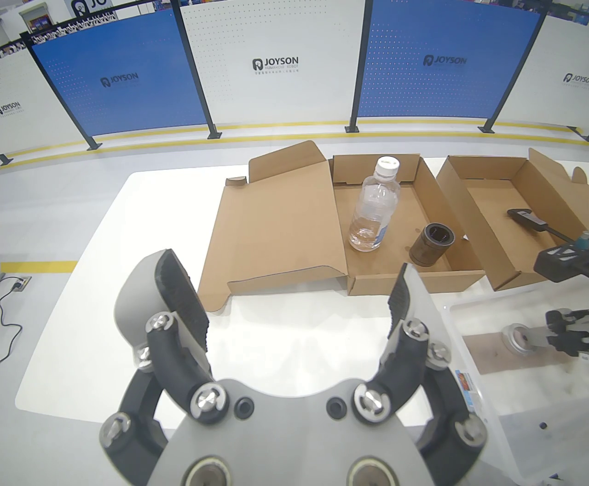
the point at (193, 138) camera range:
2.3 metres
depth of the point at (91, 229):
1.6 metres
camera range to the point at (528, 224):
0.4 metres
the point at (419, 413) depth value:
0.3 metres
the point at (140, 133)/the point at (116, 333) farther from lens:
the point at (140, 133)
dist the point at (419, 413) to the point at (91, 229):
2.1 metres
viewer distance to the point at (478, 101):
2.0 metres
